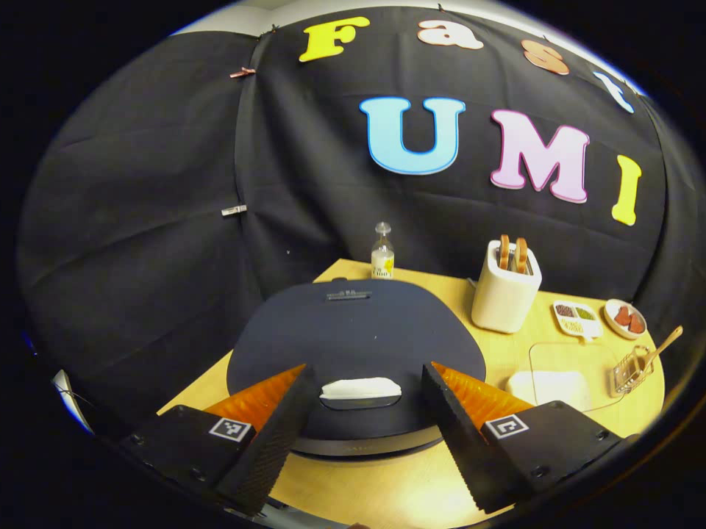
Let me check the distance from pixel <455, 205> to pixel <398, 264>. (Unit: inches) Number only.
11.6
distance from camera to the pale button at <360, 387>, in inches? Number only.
5.3
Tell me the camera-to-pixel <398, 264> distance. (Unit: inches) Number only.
31.1
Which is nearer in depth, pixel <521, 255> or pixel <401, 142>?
pixel <521, 255>
